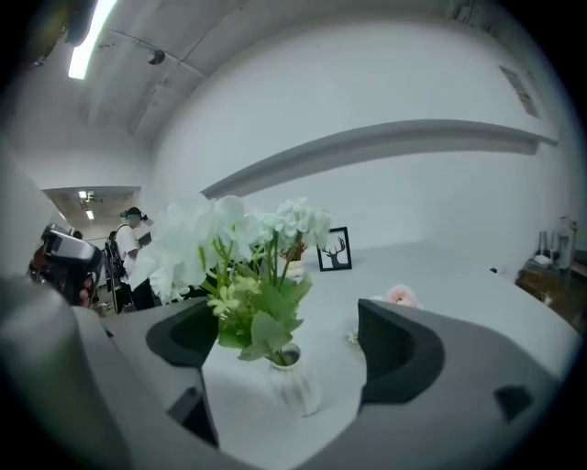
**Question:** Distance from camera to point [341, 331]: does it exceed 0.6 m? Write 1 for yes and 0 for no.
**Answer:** 0

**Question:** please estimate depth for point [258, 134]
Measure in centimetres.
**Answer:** In this image, the depth of point [258, 134] is roughly 86.5 cm.

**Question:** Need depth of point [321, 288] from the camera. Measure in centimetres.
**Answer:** Point [321, 288] sits 49.5 cm from the camera.

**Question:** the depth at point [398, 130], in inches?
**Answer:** The distance between the lens and point [398, 130] is 24.3 in.

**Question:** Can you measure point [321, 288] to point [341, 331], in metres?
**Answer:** Straight-line distance, point [321, 288] to point [341, 331]: 0.226 m.

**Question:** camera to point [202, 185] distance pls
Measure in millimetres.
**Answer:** The camera sees point [202, 185] at a depth of 1158 mm.

